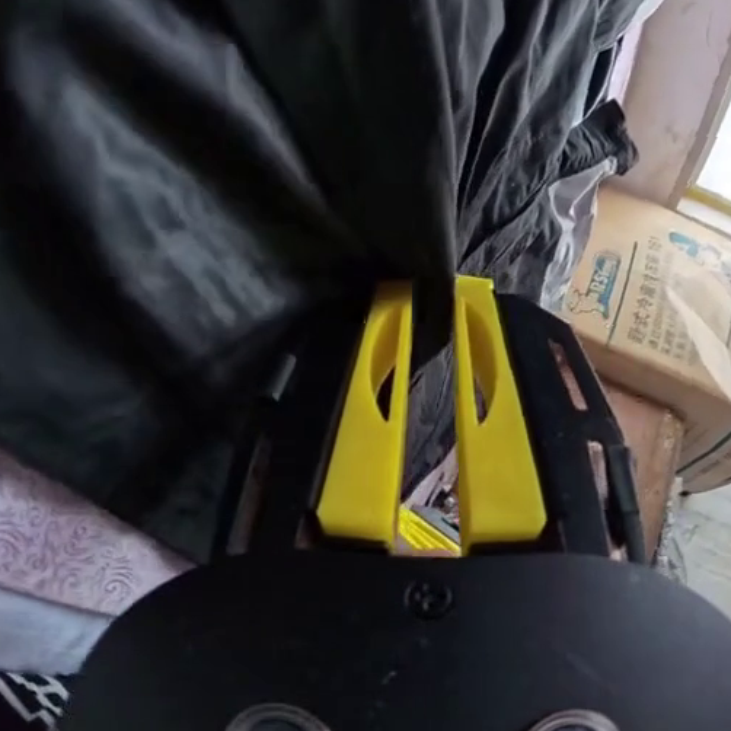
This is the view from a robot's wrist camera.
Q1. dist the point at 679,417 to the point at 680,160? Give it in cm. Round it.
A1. 130 cm

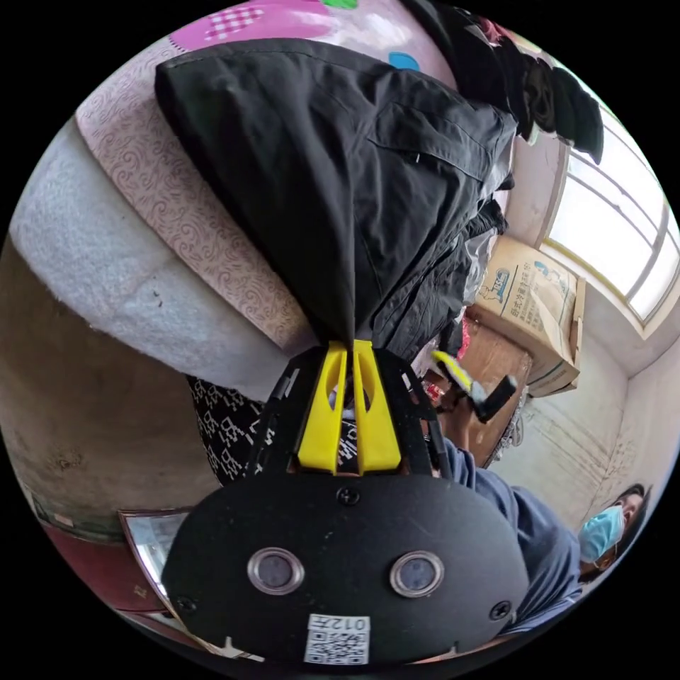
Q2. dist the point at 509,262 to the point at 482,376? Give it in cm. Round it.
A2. 99 cm

